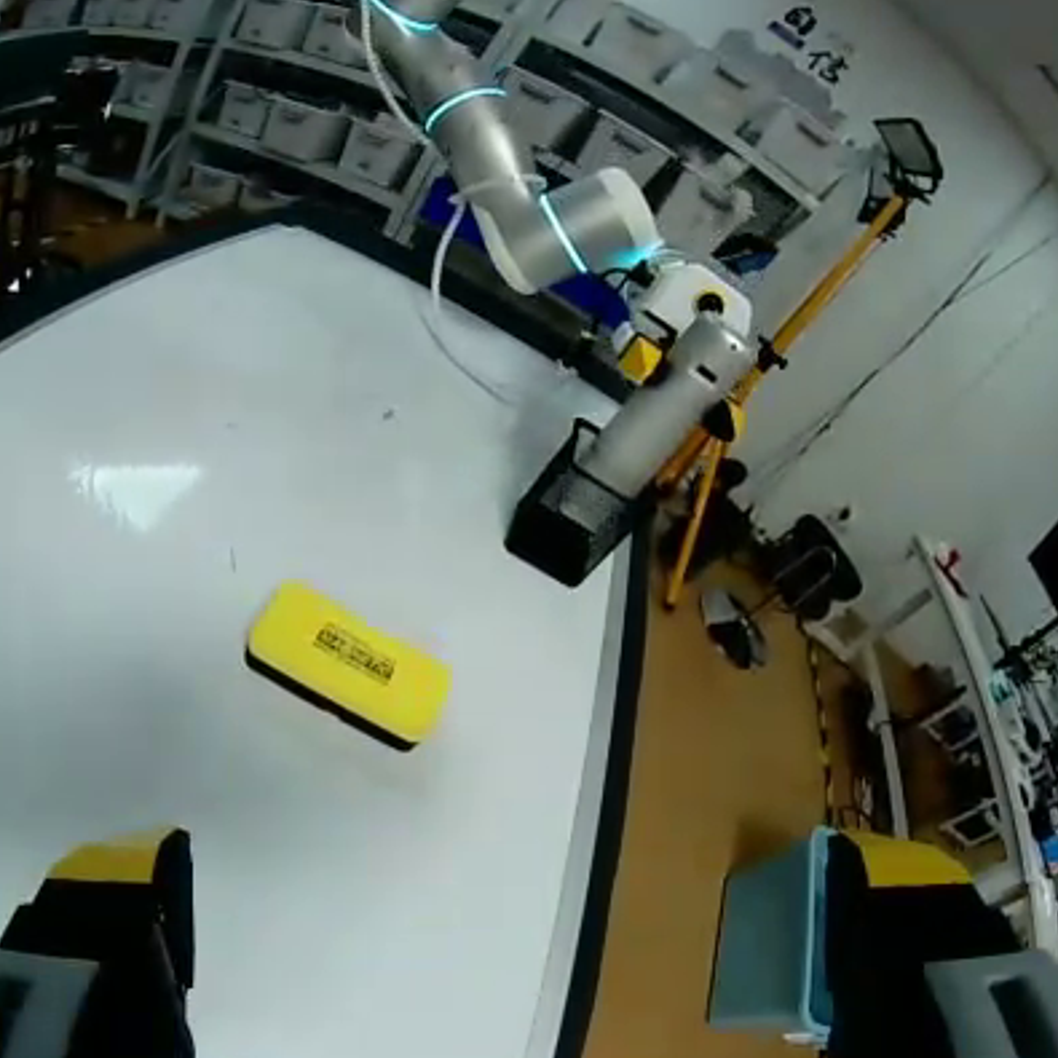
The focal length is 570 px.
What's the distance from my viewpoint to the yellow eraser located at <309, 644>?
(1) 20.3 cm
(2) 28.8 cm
2
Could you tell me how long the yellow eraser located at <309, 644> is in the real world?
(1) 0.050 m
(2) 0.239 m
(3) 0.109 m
3
